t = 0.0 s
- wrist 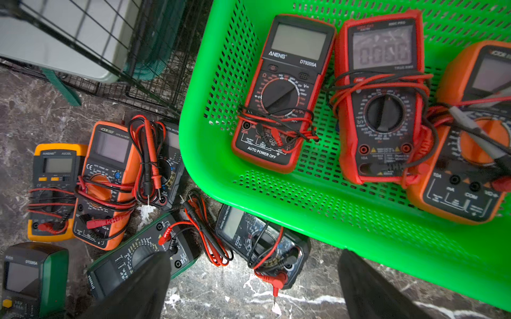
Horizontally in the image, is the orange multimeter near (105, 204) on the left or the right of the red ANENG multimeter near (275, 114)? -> left
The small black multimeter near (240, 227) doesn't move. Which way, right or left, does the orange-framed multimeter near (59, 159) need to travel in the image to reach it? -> right
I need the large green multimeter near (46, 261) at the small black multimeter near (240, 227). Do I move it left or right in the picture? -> right
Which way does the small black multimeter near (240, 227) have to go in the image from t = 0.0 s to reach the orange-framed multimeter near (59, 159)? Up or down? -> up
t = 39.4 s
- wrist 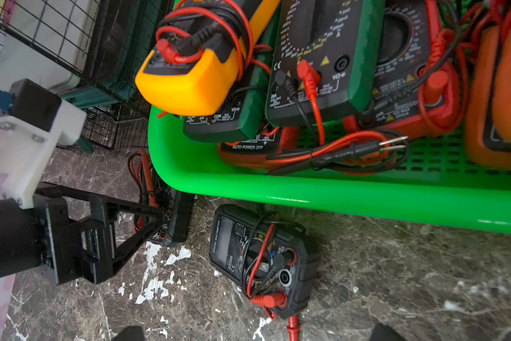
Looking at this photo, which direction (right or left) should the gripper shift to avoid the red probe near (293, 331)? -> left
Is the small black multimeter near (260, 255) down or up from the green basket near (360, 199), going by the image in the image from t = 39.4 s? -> down
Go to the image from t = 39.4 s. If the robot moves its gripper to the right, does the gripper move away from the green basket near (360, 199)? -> nope
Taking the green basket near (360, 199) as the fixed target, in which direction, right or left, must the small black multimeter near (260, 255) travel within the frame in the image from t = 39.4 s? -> right
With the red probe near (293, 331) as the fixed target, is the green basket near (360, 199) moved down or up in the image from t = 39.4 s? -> down
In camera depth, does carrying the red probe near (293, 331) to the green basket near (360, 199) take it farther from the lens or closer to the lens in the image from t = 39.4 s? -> closer
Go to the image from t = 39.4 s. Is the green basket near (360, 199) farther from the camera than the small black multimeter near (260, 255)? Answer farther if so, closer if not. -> closer
